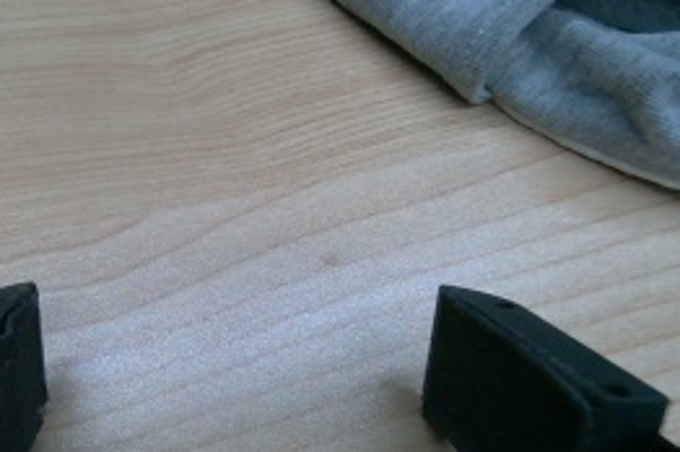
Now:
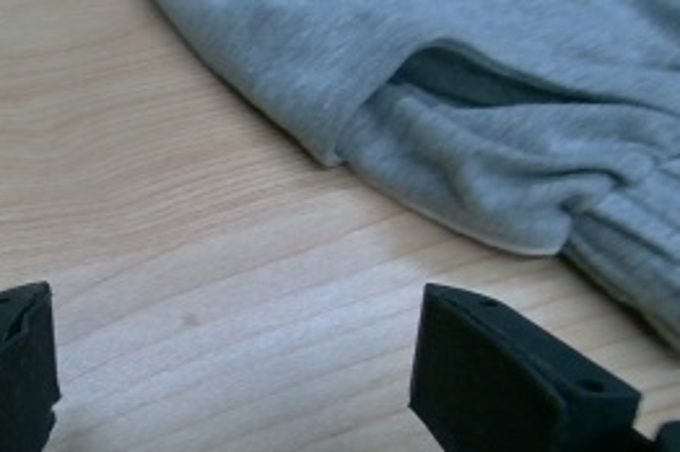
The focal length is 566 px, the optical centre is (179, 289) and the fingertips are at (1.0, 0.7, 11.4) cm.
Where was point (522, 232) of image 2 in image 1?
out of view
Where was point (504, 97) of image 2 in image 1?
out of view
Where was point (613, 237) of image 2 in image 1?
out of view
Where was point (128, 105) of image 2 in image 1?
[249, 40]
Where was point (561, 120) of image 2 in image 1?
out of view
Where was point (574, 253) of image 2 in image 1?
out of view
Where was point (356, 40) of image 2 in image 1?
out of view
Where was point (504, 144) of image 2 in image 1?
out of view
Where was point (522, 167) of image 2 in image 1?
out of view
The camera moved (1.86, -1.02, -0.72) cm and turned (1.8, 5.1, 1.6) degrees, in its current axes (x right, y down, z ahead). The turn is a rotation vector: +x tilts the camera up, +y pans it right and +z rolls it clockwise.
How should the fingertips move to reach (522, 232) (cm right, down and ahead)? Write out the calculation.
Match in image 1: out of view, so can't triangulate
Depth ≈ 13.5 cm
Right of the camera = (x - centre x) × depth / focal length = (522 - 179) × 13.5 / 566 = 8.2 cm
Down from the camera = (y - centre y) × depth / focal length = (232 - 289) × 13.5 / 566 = -1.4 cm
Offset = (right, down, depth) - fingertips = (8.2, -1.4, 13.5) - (1.0, 0.7, 11.4) = (7.2, -2.1, 2.1) cm
Between the fingers? no
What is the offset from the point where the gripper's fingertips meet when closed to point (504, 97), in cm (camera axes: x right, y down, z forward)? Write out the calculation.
Match in image 1: out of view, so can't triangulate
Depth ≈ 15.4 cm
Right of the camera ≈ 9.0 cm
Down from the camera ≈ -5.3 cm
Offset = (right, down, depth) - fingertips = (9.0, -5.3, 15.4) - (1.0, 0.7, 11.4) = (8.0, -6.0, 4.0) cm
Between the fingers? no
